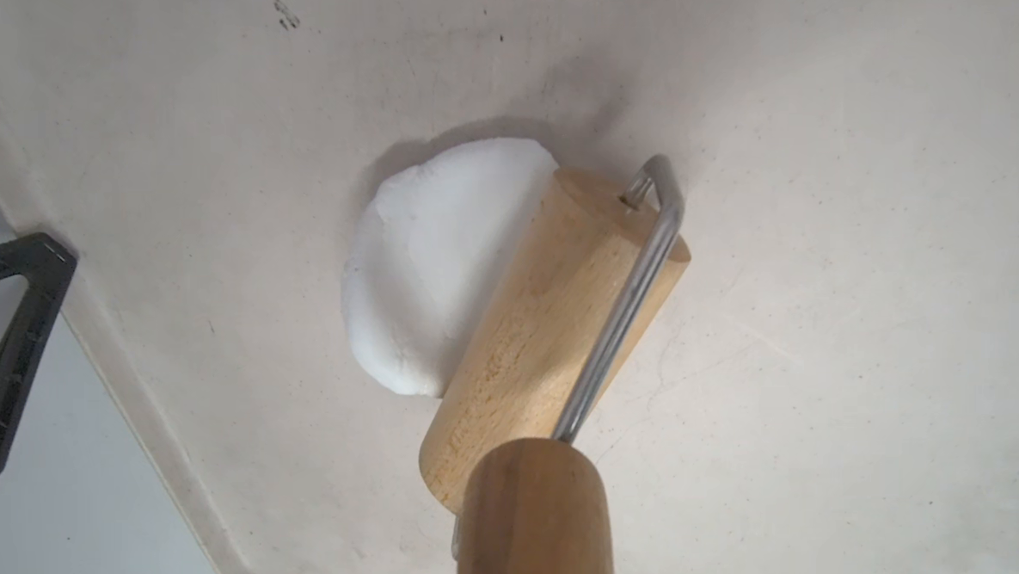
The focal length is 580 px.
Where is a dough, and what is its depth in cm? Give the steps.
Location: (426, 262)
Edge pixels: (366, 373), (485, 139)
Span in pixels = sqrt((485 - 366)**2 + (373 - 139)**2) = 263 px
Real span ~ 8.6 cm
Distance = focal length * real span / span in pixels = 580 * 8.6 / 263 = 19.0 cm
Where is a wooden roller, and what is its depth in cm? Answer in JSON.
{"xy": [559, 336], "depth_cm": 14.3}
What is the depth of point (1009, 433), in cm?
17.9
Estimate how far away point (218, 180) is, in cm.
20.5
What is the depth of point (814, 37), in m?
0.144
